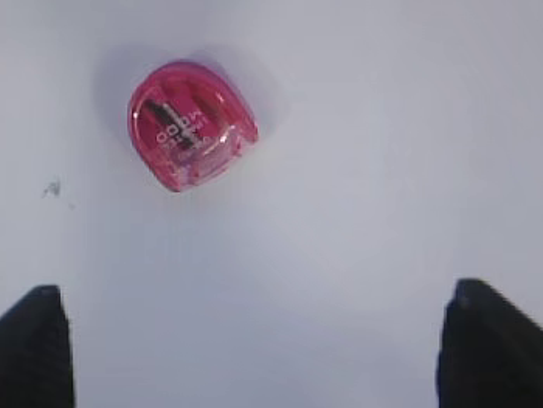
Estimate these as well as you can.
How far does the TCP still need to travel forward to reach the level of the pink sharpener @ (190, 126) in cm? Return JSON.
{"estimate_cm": 13.1}
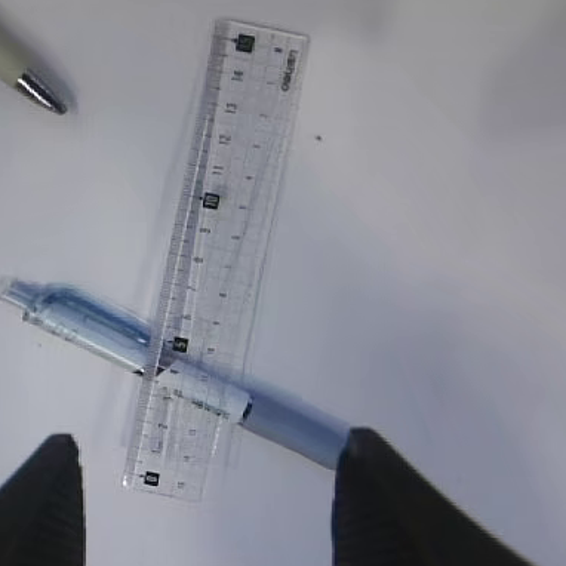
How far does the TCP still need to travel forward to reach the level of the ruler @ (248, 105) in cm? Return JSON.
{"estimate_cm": 13.6}
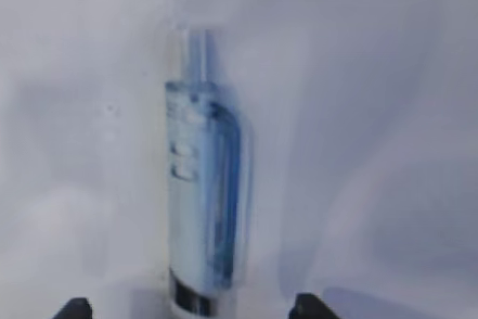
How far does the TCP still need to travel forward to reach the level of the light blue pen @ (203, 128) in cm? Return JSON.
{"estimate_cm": 0.6}
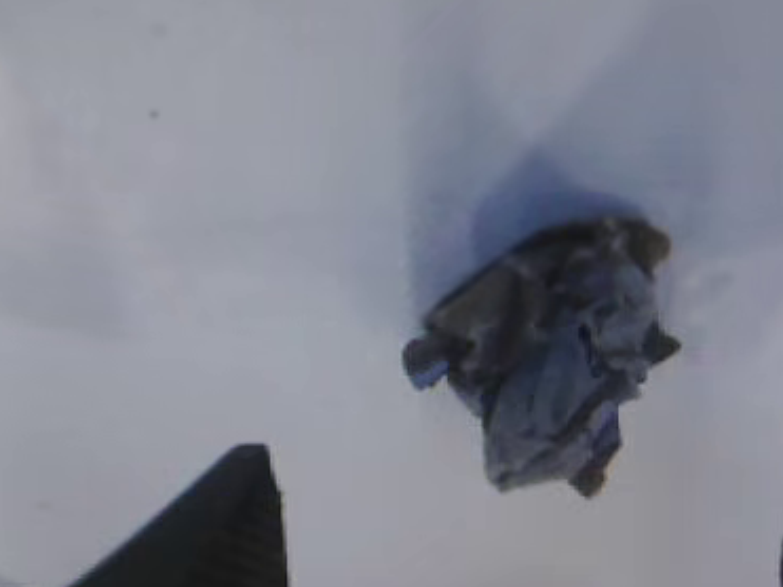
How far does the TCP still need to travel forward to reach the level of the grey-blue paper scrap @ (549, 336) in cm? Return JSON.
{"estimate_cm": 1.2}
